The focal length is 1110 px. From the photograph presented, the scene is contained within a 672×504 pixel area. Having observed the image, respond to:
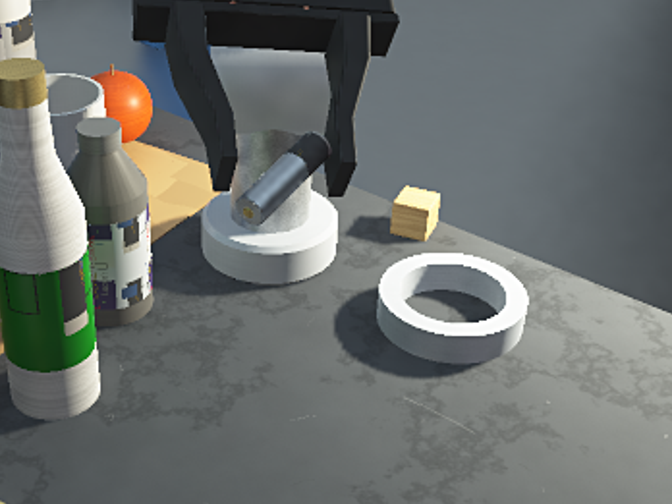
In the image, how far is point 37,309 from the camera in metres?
0.657

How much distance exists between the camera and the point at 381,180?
2.631 metres

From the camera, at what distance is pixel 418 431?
720 millimetres

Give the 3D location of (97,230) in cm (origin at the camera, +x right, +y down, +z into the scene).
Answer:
(-16.2, -1.5, 74.7)

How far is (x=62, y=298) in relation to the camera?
0.660 m

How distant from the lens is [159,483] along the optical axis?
663 mm

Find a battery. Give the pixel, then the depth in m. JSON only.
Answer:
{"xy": [282, 178], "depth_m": 0.463}

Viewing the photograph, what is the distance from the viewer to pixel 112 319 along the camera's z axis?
78.8 cm

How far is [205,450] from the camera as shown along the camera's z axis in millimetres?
691

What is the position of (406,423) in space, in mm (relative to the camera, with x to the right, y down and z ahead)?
(45, 112, 725)

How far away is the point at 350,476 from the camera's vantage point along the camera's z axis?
0.681 meters
